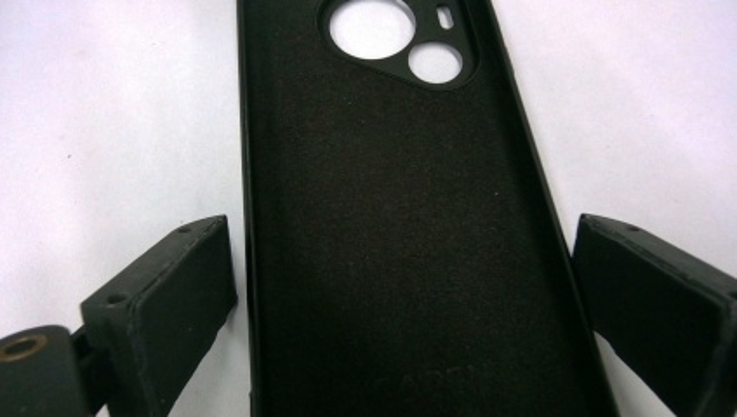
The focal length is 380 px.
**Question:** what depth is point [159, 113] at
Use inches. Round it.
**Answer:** The depth is 5 in.

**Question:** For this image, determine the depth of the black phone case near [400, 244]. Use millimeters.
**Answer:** Close to 89 mm.

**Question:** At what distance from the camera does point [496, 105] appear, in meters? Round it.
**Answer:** Its depth is about 0.10 m.

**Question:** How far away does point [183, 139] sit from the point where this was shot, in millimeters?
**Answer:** It's 113 mm away.

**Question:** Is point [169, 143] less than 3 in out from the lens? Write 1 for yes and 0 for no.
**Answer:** 0

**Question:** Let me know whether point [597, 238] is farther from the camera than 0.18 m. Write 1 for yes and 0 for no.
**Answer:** 0

